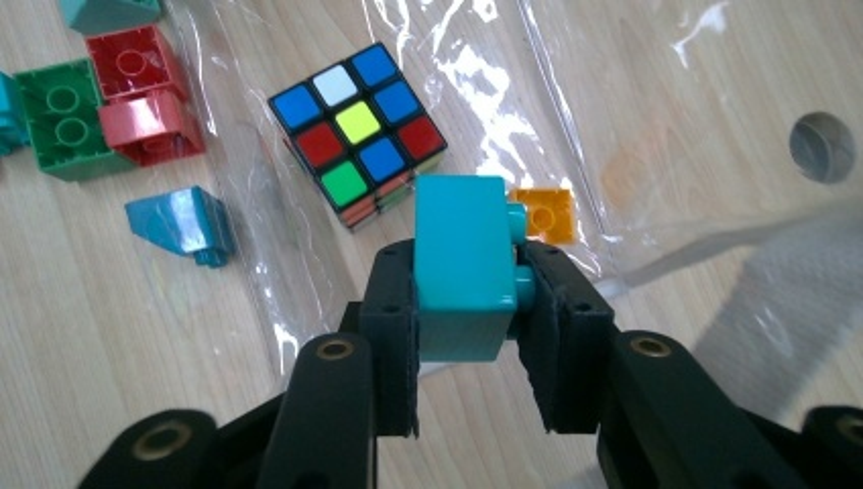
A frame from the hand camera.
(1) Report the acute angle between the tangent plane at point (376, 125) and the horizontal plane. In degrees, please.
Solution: 1
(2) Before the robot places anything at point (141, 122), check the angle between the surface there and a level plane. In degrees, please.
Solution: 1
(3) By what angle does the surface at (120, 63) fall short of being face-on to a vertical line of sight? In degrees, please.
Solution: 4
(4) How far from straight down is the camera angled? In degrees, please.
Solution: 11
